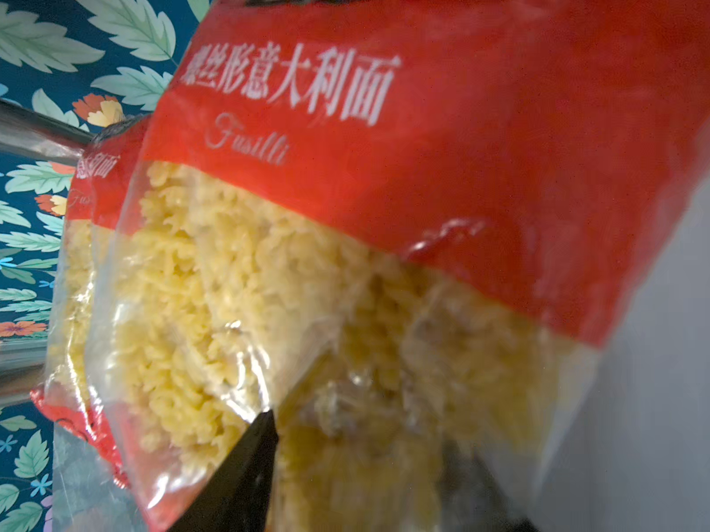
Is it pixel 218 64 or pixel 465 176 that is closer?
pixel 465 176

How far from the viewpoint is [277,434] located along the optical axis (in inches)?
3.38

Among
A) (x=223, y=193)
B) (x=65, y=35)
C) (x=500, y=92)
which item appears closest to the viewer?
(x=500, y=92)

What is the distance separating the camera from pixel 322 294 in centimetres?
7.7

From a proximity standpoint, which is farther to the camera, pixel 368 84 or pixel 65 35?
pixel 65 35

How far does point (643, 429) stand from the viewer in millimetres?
73

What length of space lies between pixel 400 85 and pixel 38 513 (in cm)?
96.0

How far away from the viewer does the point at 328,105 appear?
7.6 cm

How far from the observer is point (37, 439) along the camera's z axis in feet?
2.028

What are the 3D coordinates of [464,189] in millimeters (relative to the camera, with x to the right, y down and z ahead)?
(24, -16, 66)

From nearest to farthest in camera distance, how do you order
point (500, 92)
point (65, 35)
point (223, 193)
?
point (500, 92) < point (223, 193) < point (65, 35)

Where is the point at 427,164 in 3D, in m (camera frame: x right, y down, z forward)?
(0.016, -0.022, 0.067)

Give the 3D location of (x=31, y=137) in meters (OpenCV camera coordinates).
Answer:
(-0.222, -0.083, 0.195)

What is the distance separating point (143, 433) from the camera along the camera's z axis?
0.107 m

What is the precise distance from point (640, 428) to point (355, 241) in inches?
3.13

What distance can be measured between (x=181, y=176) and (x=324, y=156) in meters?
0.055

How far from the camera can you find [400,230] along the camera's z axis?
0.070m

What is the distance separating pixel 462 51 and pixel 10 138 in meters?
0.284

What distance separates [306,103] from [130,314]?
0.097 metres

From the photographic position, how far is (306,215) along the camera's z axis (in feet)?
0.254

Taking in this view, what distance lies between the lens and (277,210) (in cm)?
8.1

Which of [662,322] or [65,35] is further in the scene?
[65,35]

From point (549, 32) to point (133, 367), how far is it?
6.06 inches
